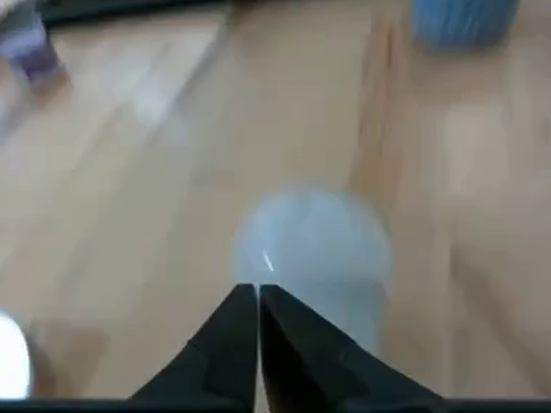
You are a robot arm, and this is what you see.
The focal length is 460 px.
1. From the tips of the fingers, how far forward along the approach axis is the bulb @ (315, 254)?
Estimated 4.5 centimetres.
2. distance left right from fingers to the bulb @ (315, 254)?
2.3 centimetres to the right.
